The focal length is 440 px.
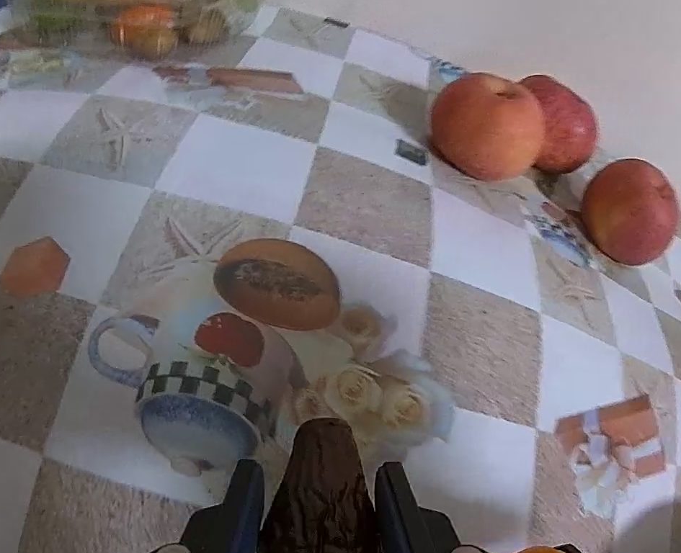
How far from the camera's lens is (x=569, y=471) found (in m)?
0.180

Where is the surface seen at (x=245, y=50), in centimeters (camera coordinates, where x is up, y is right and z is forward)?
(16.5, -6.4, 28.3)

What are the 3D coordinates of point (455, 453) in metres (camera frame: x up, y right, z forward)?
(-0.071, 0.048, 0.168)

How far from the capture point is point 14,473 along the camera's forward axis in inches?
4.36

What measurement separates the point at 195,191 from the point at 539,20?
0.322 meters

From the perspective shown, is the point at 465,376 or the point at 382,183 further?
the point at 382,183

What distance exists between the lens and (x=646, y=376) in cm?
22.7

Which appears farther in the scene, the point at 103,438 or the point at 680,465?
the point at 680,465

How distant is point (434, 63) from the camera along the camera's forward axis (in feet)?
1.148

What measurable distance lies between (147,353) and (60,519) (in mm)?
69

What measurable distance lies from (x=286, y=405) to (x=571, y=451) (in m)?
0.143

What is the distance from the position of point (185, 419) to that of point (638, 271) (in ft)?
1.114

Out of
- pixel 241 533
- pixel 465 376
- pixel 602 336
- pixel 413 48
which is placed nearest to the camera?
pixel 241 533

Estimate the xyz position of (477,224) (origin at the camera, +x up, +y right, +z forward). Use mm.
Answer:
(31, 76, 240)

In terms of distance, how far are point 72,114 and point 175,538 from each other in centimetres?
21.7

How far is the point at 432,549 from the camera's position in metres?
0.075

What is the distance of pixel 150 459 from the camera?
0.131 m

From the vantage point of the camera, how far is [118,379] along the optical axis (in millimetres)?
142

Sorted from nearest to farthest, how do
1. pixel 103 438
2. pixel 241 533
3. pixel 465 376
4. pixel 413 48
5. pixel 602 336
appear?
1. pixel 241 533
2. pixel 103 438
3. pixel 465 376
4. pixel 602 336
5. pixel 413 48

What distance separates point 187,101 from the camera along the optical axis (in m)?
0.228

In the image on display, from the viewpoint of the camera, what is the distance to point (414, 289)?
7.90 inches

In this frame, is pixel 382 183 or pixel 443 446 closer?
pixel 443 446

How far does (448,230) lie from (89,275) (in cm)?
17.3
